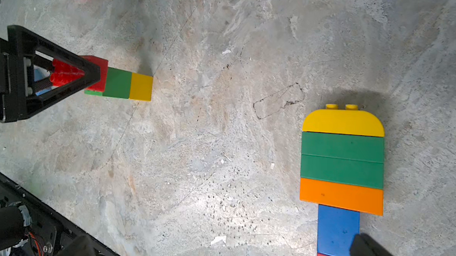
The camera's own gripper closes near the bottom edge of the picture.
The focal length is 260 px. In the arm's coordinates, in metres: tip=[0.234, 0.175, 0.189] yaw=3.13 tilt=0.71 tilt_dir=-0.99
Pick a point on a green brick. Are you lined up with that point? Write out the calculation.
Green brick: at (329, 169)
Where the gripper would land if lowered straight down: (299, 177)
Error right in the picture: about 0.031 m
Error up in the picture: about 0.012 m
Picture right, in the arm's axes = (cos(yaw), sin(yaw)) = (cos(3.13), sin(3.13)) = (-1.000, 0.012)
Picture up, in the arm's axes = (-sin(yaw), cos(yaw)) = (-0.012, -1.000)
Move = error right * picture right + error up * picture up = 0.031 * (-1.000, 0.012) + 0.012 * (-0.012, -1.000) = (-0.031, -0.012) m
Goal = tip + move = (0.234, 0.175) + (-0.031, -0.012) = (0.203, 0.163) m
Distance to move = sqrt((-0.031)^2 + (-0.012)^2) = 0.033 m
Lined up (within 0.02 m)? 0.033 >= 0.02, so no
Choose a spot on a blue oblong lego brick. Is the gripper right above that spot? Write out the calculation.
Blue oblong lego brick: at (339, 223)
Where the gripper would land if lowered straight down: (299, 177)
Error right in the picture: about 0.036 m
Error up in the picture: about -0.030 m
Picture right, in the arm's axes = (cos(yaw), sin(yaw)) = (cos(3.13), sin(3.13)) = (-1.000, 0.012)
Picture up, in the arm's axes = (-sin(yaw), cos(yaw)) = (-0.012, -1.000)
Move = error right * picture right + error up * picture up = 0.036 * (-1.000, 0.012) + (-0.030) * (-0.012, -1.000) = (-0.036, 0.030) m
Goal = tip + move = (0.234, 0.175) + (-0.036, 0.030) = (0.198, 0.205) m
Distance to move = sqrt((-0.036)^2 + 0.030^2) = 0.047 m
Lined up (within 0.02 m)? 0.047 >= 0.02, so no
